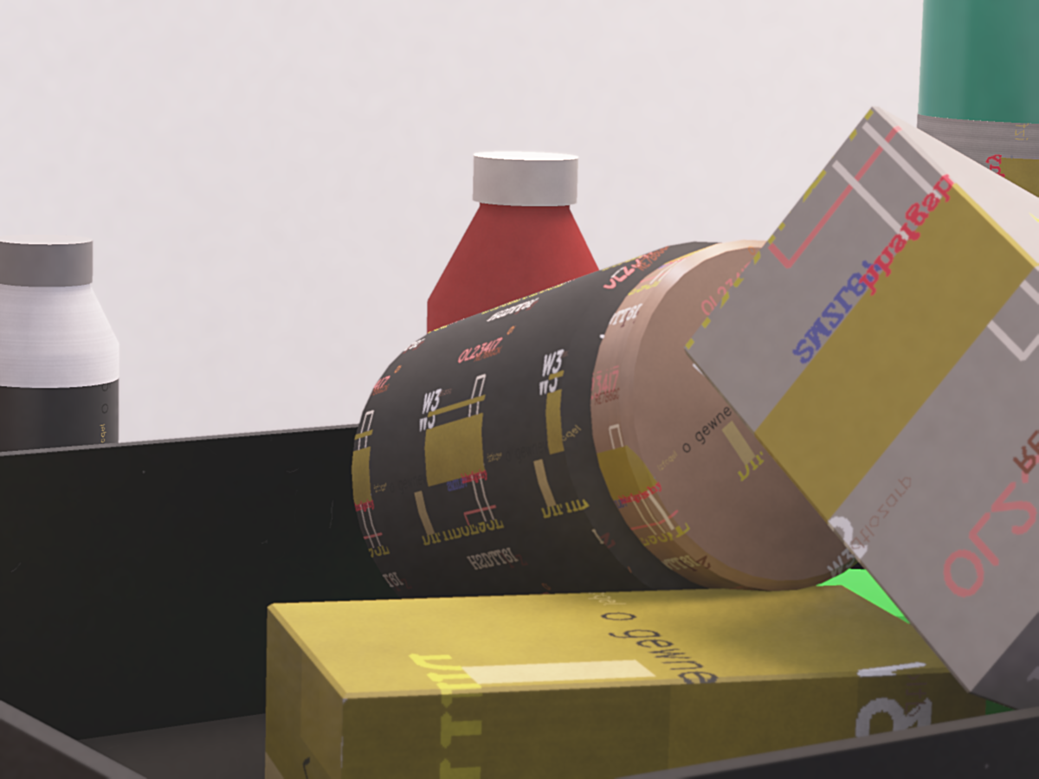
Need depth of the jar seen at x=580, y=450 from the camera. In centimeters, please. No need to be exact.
60 cm
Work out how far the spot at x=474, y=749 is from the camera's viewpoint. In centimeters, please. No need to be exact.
52 cm
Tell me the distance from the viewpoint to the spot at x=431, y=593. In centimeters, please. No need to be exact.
68 cm
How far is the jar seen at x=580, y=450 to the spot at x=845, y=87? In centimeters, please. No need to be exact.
369 cm
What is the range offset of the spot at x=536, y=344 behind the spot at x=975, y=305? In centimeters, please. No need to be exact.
10 cm
